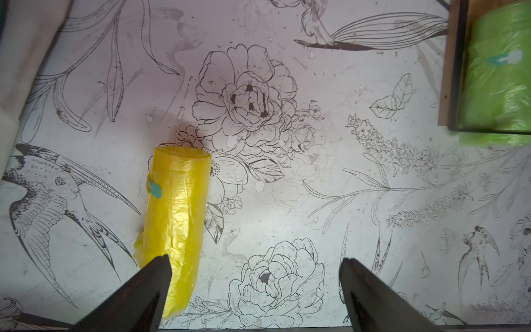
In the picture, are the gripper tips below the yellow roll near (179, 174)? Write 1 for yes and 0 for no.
1.
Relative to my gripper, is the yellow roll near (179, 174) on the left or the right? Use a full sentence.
The lateral correction needed for the yellow roll is to the left.
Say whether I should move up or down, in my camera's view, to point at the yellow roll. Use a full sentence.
In the wrist camera frame, the gripper points at the yellow roll by going up.
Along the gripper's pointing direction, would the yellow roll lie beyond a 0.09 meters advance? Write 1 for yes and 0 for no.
0
